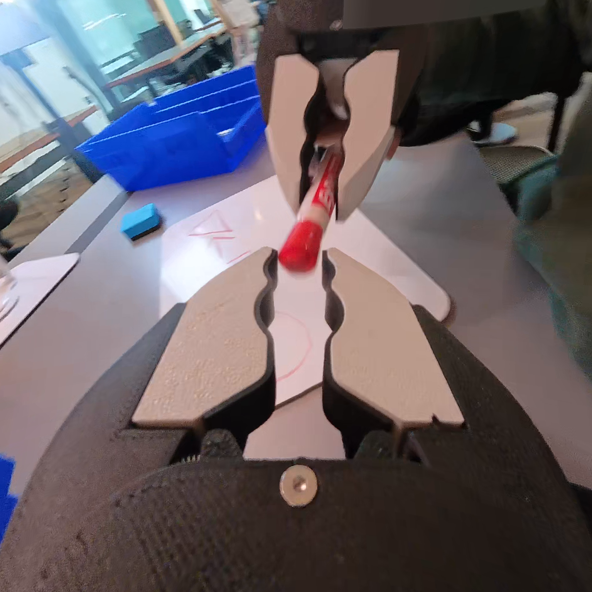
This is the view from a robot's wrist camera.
Prompt: Is the spot at pixel (118, 88) less than 300 cm away from where the picture was taken?
Response: Nope

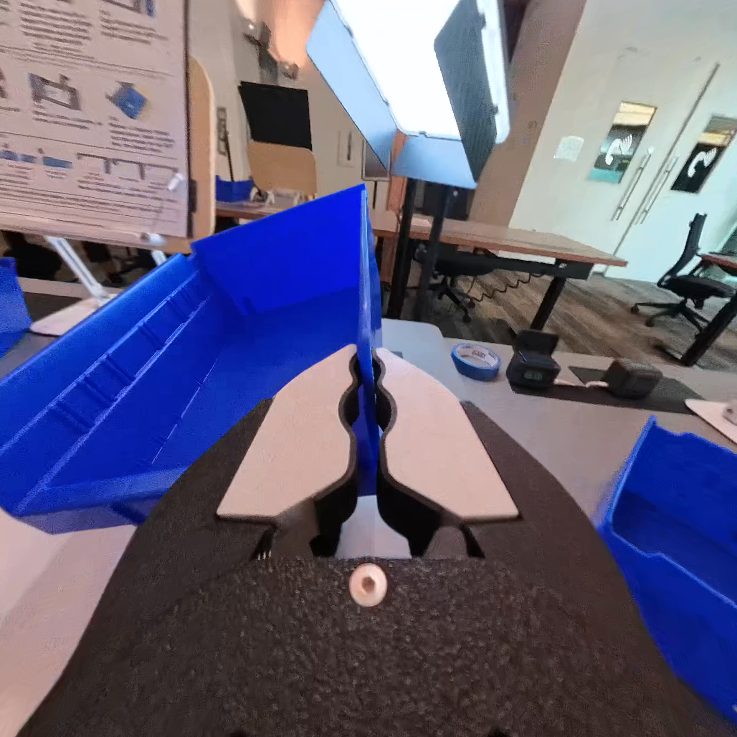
Prompt: Is the spot at pixel (665, 109) less than 900 cm away from where the picture was taken?
Response: Yep

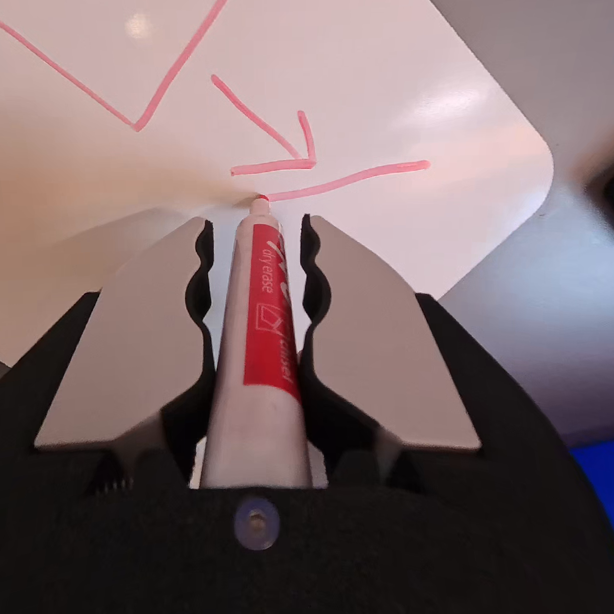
Prompt: Is the spot at pixel (601, 290) less than 8.5 cm away from where the picture was taken?
Response: Nope

